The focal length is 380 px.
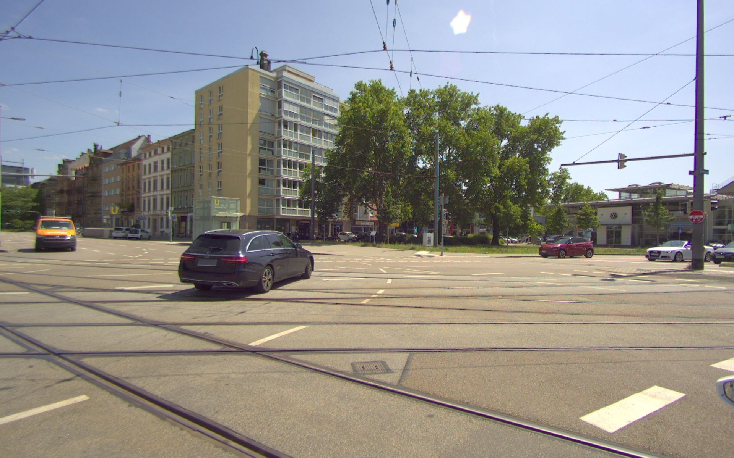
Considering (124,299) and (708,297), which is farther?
(708,297)

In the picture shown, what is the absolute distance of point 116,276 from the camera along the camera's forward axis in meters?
10.3

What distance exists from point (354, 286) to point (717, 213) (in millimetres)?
68108

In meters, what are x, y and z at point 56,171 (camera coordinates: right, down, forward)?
(-27.39, -5.06, 32.95)

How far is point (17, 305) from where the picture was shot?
659 centimetres

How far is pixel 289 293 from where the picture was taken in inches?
332

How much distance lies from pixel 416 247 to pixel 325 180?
62.0 feet

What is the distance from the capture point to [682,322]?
6.42 metres

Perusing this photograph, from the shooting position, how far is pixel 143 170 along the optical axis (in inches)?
2925

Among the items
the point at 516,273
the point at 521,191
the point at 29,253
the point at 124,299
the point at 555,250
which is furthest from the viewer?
the point at 521,191

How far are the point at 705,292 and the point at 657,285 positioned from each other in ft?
3.86

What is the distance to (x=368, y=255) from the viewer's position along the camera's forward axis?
69.5ft

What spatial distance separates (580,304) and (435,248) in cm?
2319

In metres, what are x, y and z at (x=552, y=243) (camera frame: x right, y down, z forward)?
(13.51, 0.82, 27.74)

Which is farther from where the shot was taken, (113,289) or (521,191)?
(521,191)

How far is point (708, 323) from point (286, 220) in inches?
2110

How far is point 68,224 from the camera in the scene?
23.2m

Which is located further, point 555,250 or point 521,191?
point 521,191

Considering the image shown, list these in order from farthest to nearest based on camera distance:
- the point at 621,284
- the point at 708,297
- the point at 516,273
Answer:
the point at 516,273
the point at 621,284
the point at 708,297

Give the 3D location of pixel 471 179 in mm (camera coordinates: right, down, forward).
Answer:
(13238, -6543, 48719)

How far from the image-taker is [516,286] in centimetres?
1039

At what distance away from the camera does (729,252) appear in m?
21.7

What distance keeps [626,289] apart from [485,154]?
35.5m
